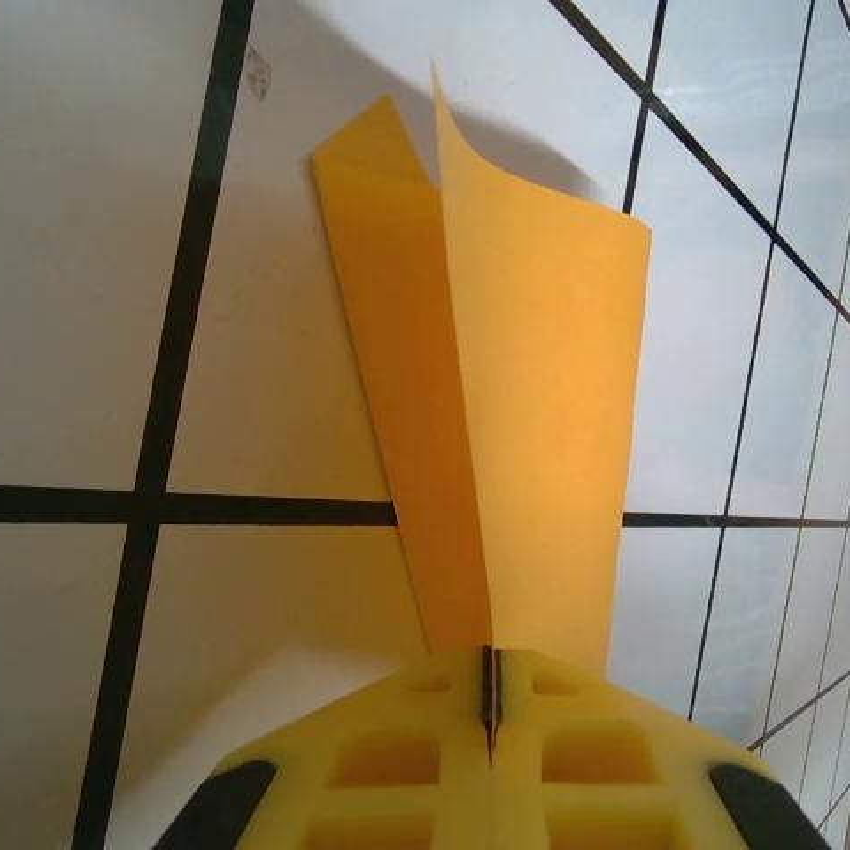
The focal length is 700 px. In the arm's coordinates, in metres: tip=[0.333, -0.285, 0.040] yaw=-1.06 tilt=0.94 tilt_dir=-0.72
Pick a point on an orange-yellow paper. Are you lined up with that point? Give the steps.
Orange-yellow paper: pixel (491, 291)
Where the gripper would land if lowered straight down: (343, 621)
Offset right in the picture ≈ 0.028 m
Offset up in the picture ≈ 0.053 m
Picture right, in the arm's axes = (cos(yaw), sin(yaw)) = (cos(-1.06), sin(-1.06)) = (0.489, -0.872)
Picture up, in the arm's axes = (-sin(yaw), cos(yaw)) = (0.872, 0.489)
Move = offset right * picture right + offset up * picture up = 0.028 * (0.489, -0.872) + 0.053 * (0.872, 0.489) = (0.060, 0.002) m
Target = tip + move = (0.333, -0.285) + (0.060, 0.002) = (0.393, -0.283) m
Length of the move = sqrt(0.060^2 + 0.002^2) = 0.060 m
Lined up (within 0.02 m)? 0.060 >= 0.02, so no
